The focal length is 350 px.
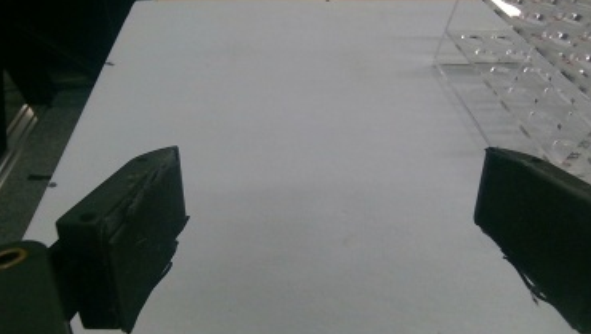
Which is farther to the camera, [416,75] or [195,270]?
[416,75]

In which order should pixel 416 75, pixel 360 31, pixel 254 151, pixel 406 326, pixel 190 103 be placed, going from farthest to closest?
pixel 360 31, pixel 416 75, pixel 190 103, pixel 254 151, pixel 406 326

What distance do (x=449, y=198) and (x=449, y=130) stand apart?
0.062 m

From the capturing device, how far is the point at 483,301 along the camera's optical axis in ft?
0.513

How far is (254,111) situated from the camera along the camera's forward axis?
23.7cm

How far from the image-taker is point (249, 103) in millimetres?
243

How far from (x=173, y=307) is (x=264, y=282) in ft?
0.129

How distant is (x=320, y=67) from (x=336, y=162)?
105 millimetres

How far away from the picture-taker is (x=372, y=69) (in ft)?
0.922

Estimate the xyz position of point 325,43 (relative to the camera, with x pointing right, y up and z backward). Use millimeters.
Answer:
(26, 110, -306)

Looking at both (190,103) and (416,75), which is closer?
(190,103)

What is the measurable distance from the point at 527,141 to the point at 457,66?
0.093m

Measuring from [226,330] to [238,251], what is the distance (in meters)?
0.035

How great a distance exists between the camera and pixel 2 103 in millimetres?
1152

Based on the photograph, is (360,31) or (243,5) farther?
(243,5)

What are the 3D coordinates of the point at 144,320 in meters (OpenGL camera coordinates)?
(-0.062, -0.063, -0.142)

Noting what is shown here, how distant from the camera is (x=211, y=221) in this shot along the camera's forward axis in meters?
0.176

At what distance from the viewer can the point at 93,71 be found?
1320 millimetres

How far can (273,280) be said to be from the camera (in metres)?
0.157

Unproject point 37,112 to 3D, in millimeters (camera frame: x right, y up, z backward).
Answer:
(-992, 209, -1305)

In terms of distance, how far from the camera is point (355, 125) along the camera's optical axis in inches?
9.14

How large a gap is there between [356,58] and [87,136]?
0.211m

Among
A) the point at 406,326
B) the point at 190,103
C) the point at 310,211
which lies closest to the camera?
the point at 406,326
